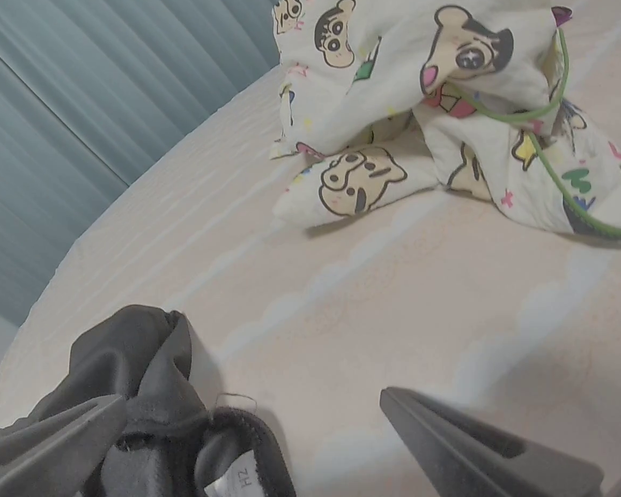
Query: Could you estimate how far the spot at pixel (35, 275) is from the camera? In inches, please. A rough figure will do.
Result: 51 inches
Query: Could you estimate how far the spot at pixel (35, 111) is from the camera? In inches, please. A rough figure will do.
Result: 35 inches
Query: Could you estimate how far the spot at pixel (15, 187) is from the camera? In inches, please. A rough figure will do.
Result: 40 inches
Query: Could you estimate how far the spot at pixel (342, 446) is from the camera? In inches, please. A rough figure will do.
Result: 3 inches
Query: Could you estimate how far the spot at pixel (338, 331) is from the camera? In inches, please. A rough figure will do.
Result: 5 inches
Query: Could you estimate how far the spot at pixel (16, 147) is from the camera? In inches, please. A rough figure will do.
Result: 36 inches
